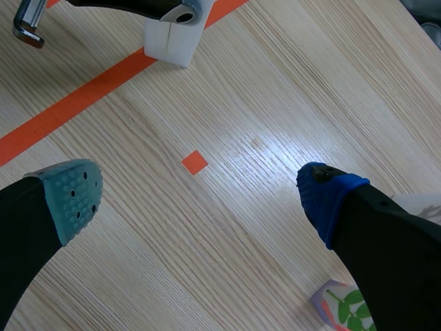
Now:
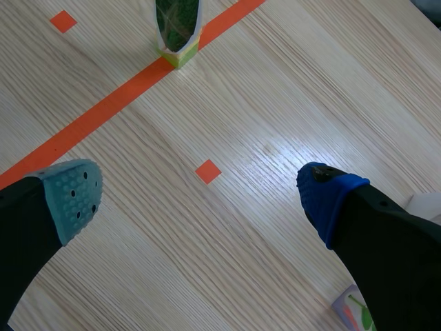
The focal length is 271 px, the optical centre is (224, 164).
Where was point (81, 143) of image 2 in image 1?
[64, 126]
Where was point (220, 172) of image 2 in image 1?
[206, 163]
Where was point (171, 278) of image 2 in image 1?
[152, 268]
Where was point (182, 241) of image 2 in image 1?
[165, 231]
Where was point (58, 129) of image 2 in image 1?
[39, 111]
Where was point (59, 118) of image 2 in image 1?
[41, 99]
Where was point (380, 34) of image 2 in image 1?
[371, 35]
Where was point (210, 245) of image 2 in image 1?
[193, 236]
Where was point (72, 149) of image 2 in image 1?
[54, 132]
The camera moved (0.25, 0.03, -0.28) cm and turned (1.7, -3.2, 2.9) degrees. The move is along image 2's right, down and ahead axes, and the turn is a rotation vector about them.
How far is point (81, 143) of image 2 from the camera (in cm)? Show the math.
In image 1: (64, 126)
Lens distortion: small
Without the rotation = (64, 126) rotated by (-1.7, 3.2, -2.9) degrees = (83, 143)
Shift in x = 83 − 81 = 2 px, too small to triangulate
Depth ≈ 25.7 cm
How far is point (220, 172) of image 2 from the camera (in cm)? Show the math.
In image 1: (206, 163)
Lens distortion: small
Without the rotation = (206, 163) rotated by (-1.7, 3.2, -2.9) degrees = (221, 172)
Shift in x = 221 − 220 = 1 px, too small to triangulate
Depth ≈ 27.9 cm
